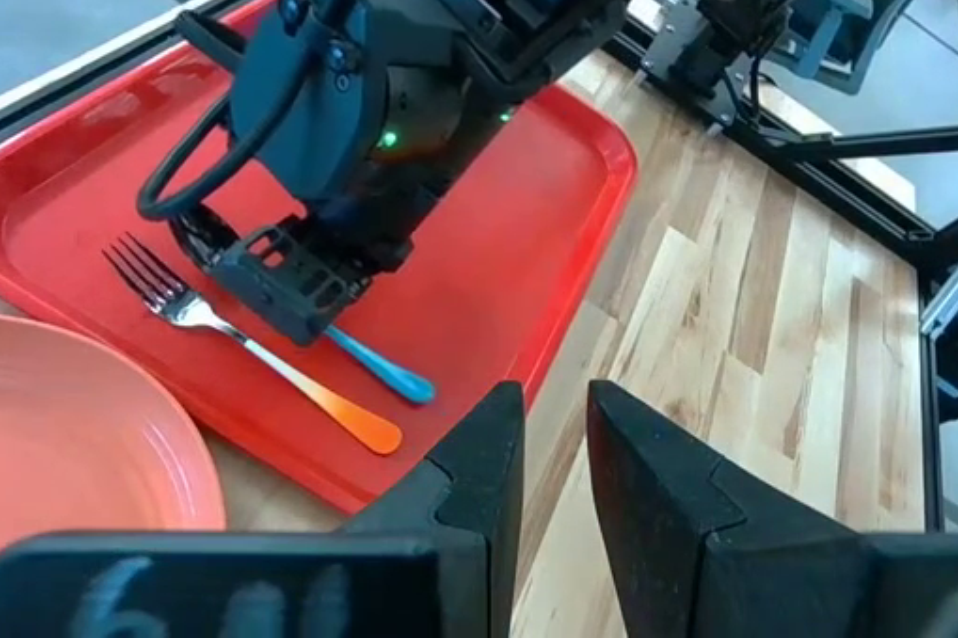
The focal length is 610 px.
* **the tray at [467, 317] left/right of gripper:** Left.
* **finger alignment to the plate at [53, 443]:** 0.241 meters to the left, then 0.115 meters down.
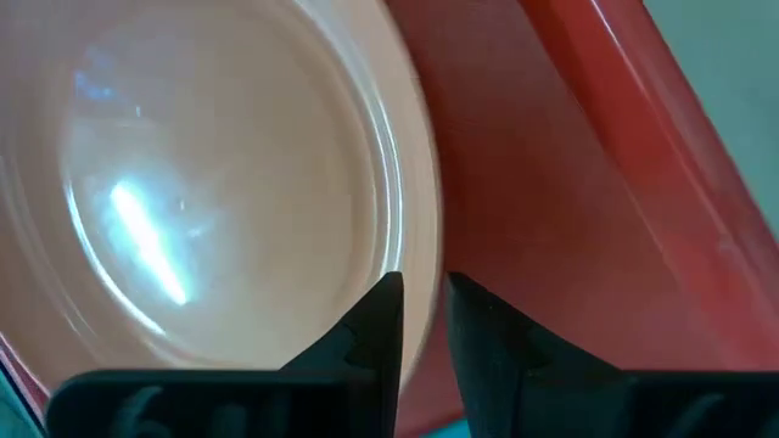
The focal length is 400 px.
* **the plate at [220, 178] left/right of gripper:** Left.
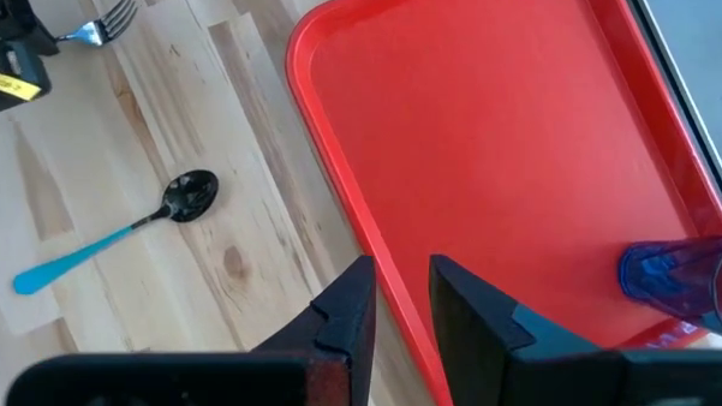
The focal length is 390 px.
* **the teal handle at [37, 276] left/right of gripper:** Left.
